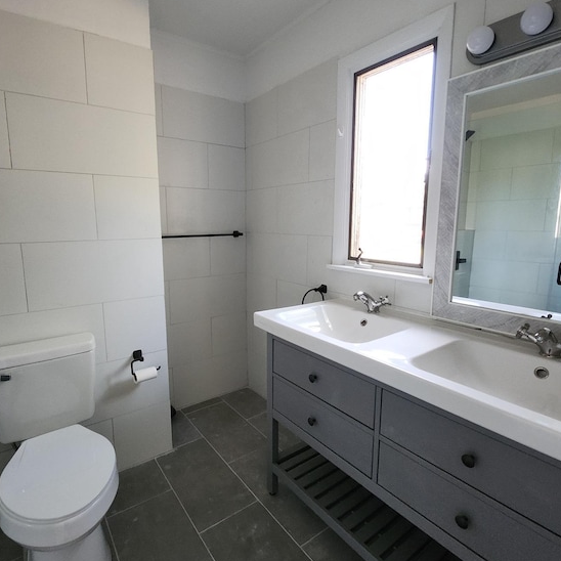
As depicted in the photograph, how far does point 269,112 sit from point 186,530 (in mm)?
2293

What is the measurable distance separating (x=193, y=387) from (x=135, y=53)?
2041mm

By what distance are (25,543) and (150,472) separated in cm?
83

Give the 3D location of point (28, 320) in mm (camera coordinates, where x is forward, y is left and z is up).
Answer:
(1467, 1124, -178)

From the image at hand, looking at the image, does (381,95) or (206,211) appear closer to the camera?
(381,95)

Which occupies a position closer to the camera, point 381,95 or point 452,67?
point 452,67

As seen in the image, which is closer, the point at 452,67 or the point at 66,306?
the point at 452,67

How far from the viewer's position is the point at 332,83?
1.77m

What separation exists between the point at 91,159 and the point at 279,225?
112 cm

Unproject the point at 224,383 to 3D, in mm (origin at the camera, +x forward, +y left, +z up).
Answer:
(2588, 429, -773)

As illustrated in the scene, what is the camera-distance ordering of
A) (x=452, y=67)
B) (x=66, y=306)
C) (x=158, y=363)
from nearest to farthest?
1. (x=452, y=67)
2. (x=66, y=306)
3. (x=158, y=363)

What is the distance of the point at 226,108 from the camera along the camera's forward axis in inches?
90.6

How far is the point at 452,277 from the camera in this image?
140cm

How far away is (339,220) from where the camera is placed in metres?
1.83

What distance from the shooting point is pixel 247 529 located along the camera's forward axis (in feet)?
4.92

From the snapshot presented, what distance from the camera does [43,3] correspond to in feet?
4.41

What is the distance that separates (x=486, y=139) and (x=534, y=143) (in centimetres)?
15

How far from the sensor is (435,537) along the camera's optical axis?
1.02 metres

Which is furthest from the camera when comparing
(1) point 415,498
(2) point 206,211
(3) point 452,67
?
(2) point 206,211

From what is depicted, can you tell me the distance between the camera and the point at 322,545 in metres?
1.45

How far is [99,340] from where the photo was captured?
1.66 metres

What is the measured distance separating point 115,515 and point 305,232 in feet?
5.56

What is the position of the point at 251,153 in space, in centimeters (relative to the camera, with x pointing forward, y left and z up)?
(236, 21, 90)
